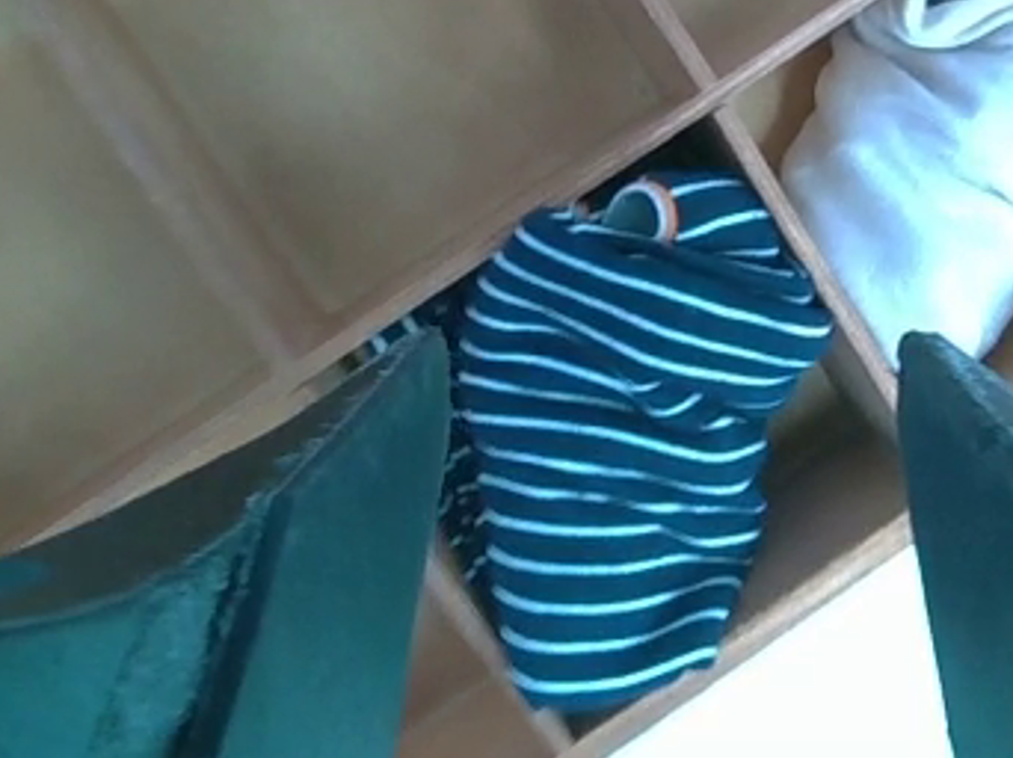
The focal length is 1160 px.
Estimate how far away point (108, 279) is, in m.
0.263
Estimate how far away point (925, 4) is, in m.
0.248
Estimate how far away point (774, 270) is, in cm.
23.1
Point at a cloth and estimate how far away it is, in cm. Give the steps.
Pixel: (635, 339)
Opposite edges: (615, 196), (696, 668)
Size in pixels = sqrt((696 - 615)^2 + (668 - 196)^2) = 479 px
Actual size ≈ 9.4 cm
Distance = focal length * actual size / size in pixels = 1160 * 9.4 / 479 = 22.8 cm
